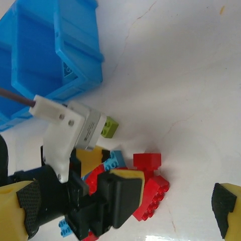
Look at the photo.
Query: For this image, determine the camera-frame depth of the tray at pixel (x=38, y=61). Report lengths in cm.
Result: 44.3
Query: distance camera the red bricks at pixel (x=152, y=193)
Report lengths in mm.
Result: 272
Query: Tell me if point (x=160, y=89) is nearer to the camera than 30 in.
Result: yep
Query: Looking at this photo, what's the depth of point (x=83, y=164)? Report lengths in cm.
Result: 27.7
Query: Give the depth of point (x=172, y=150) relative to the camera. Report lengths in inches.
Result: 11.6
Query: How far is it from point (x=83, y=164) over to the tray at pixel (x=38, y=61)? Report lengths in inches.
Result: 11.3
